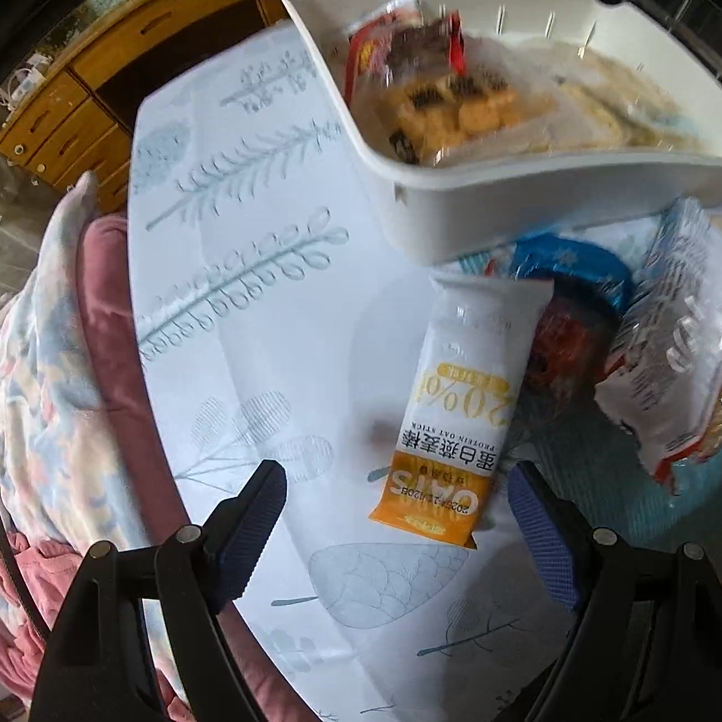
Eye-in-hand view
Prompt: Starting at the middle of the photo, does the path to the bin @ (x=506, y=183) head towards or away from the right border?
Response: towards

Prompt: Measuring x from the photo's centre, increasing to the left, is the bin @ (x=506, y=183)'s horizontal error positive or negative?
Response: negative

